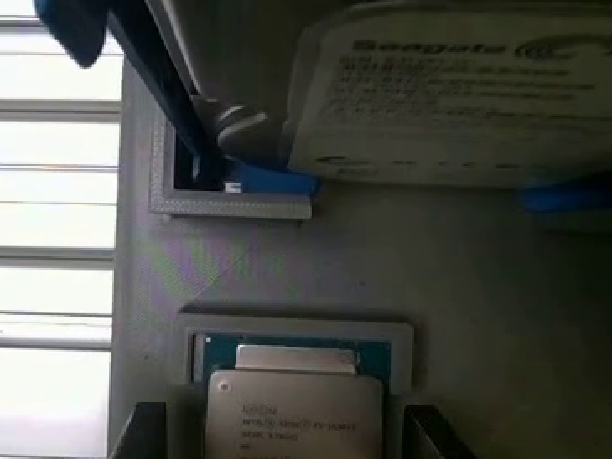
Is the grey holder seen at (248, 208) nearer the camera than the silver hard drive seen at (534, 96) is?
Nope.
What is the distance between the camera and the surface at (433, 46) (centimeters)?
The depth is 5.7 centimeters.
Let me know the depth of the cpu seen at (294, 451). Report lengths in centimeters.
That's 15.6 centimeters.
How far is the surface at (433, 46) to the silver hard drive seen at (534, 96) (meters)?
It's about 0.022 meters.
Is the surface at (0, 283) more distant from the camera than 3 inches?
Yep.
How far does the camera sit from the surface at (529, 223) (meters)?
The depth is 0.173 meters.
